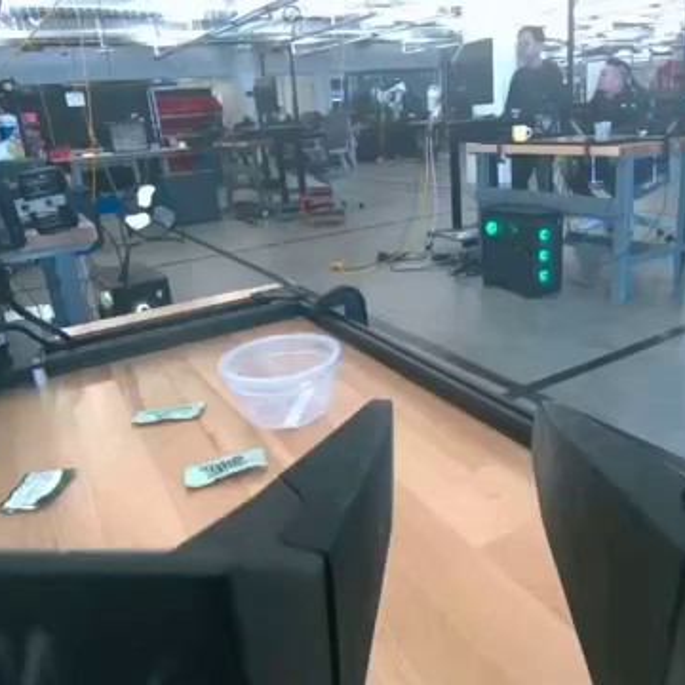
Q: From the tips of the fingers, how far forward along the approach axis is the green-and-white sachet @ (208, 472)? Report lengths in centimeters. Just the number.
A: 30.4
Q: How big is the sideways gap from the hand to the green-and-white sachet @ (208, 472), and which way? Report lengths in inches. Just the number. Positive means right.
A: -6.3
